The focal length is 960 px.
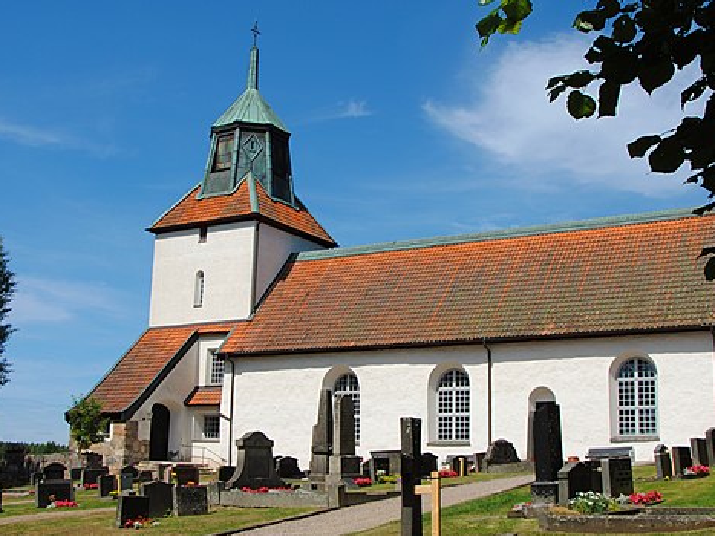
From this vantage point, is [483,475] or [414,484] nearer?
[414,484]

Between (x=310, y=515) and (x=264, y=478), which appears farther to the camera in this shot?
(x=264, y=478)

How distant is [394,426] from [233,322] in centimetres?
1015

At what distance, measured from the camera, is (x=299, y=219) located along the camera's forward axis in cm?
4346

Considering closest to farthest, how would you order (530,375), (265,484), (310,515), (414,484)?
1. (414,484)
2. (310,515)
3. (265,484)
4. (530,375)

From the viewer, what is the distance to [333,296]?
37176mm

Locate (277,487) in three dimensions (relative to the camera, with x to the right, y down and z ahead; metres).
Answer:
(-2.01, 5.55, 24.21)

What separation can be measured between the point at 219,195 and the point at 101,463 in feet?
43.0

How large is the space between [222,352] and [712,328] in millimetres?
18210

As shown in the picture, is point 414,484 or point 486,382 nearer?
point 414,484

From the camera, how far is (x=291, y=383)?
115ft

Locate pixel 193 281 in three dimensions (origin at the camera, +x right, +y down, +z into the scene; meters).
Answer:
(-7.08, 0.57, 41.61)

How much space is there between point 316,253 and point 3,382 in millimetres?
17395

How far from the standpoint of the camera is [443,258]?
119 feet

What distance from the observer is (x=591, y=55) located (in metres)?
5.05

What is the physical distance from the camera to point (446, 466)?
2981 cm

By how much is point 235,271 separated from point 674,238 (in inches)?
705

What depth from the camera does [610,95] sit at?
5.11 metres

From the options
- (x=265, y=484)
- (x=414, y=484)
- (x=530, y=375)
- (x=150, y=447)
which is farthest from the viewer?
(x=150, y=447)

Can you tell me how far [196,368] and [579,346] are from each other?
56.1 ft

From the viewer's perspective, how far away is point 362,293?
36363 mm

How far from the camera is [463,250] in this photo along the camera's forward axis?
3629cm

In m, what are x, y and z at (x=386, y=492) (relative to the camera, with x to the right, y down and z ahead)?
(0.70, 5.38, 22.97)
